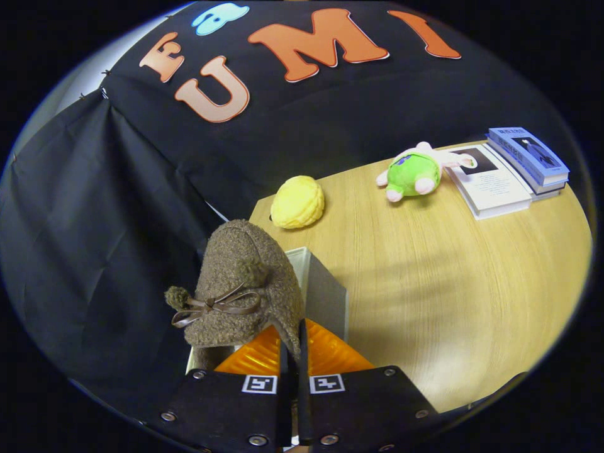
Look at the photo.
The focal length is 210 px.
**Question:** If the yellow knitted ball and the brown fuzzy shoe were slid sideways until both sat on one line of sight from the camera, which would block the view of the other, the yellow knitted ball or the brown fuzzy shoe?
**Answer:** The brown fuzzy shoe.

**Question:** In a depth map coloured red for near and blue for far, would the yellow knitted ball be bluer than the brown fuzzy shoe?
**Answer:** Yes.

